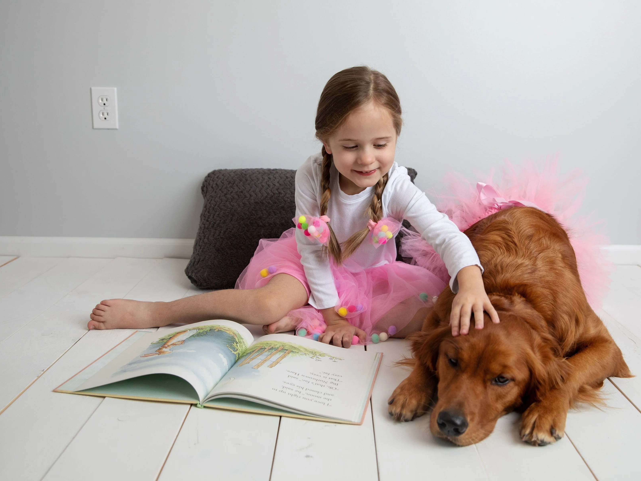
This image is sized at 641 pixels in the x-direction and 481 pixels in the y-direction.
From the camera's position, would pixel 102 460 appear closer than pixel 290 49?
Yes

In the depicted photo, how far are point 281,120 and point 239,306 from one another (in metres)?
0.87

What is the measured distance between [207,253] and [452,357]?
3.82 feet

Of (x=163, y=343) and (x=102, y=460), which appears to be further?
(x=163, y=343)

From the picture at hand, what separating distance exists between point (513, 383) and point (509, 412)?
0.13 metres

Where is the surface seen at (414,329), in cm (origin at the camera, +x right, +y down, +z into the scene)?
(28, 26, 156)

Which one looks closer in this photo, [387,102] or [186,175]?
[387,102]

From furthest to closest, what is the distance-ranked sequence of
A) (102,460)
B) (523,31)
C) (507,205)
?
(523,31) > (507,205) > (102,460)

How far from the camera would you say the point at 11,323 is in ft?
5.21

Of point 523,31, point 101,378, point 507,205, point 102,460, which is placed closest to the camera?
point 102,460

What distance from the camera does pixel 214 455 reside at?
1.01 metres

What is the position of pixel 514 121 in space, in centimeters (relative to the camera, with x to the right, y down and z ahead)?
(76, -47, 208)

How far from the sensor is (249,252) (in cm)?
202

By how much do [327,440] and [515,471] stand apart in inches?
13.9

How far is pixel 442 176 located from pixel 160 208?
1.17m

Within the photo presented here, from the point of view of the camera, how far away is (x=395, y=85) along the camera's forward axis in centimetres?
205

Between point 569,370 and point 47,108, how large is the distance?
6.73 ft

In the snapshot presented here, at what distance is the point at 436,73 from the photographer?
79.9 inches

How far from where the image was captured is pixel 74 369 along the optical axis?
1.33m

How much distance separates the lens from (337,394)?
118cm

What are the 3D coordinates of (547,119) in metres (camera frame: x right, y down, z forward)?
(0.89, -0.48, 2.08)

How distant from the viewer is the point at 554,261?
1299 millimetres

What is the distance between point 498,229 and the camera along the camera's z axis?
1.42m
